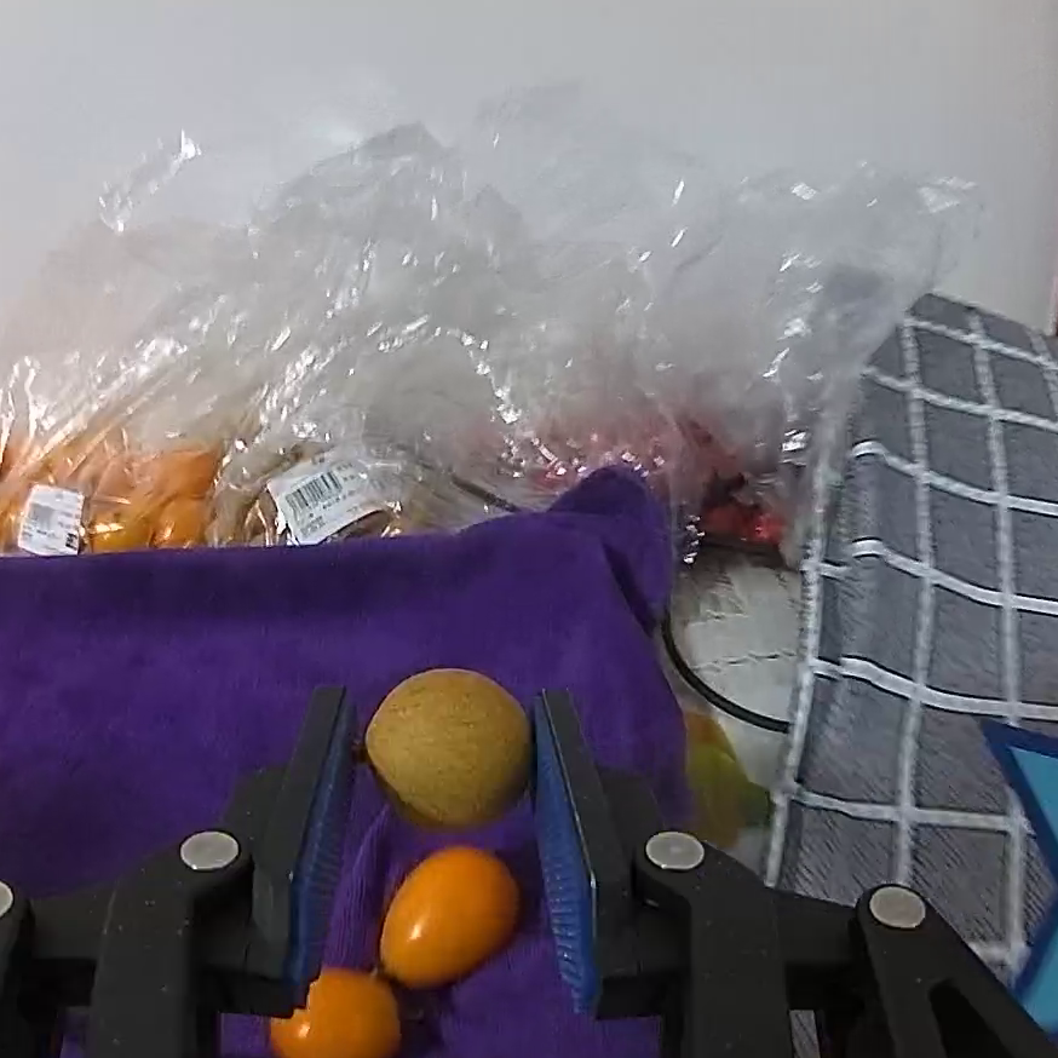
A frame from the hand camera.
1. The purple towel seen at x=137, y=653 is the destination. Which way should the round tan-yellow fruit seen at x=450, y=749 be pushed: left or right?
left
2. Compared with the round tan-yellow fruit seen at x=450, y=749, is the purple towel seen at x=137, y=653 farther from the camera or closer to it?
farther
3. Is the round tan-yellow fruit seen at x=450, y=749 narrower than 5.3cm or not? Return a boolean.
true
